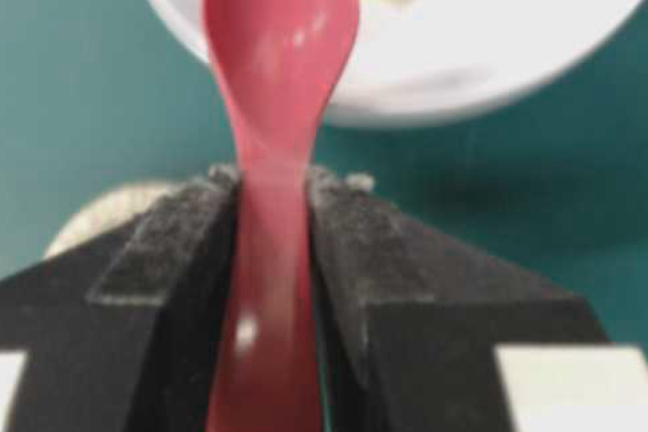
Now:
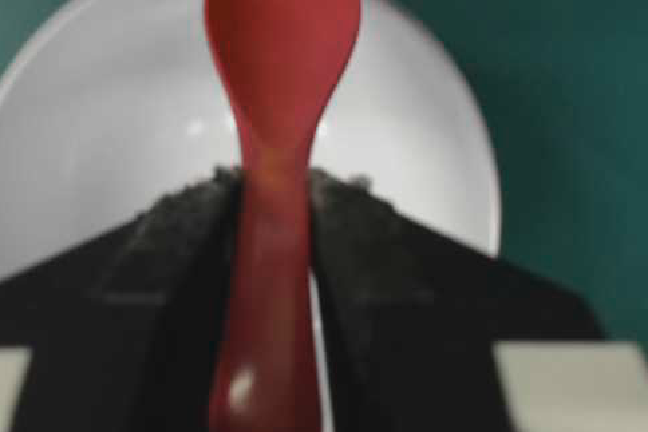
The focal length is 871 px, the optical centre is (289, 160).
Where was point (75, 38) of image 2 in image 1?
out of view
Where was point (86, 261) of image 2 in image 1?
on the gripper
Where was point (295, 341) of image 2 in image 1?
moved
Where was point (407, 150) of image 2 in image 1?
out of view
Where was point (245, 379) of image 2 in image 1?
moved
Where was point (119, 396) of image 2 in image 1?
on the gripper
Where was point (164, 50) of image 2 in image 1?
out of view
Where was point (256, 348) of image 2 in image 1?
moved
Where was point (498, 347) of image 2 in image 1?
on the gripper
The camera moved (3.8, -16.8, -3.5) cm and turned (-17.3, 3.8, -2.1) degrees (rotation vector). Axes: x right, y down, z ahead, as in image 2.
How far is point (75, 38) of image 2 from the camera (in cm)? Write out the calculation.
Same point in image 1: out of view, so can't triangulate
Depth: about 25.0 cm
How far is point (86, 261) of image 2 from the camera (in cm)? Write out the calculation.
Same point in image 1: it moves with the camera, so can't triangulate
Depth: about 9.7 cm
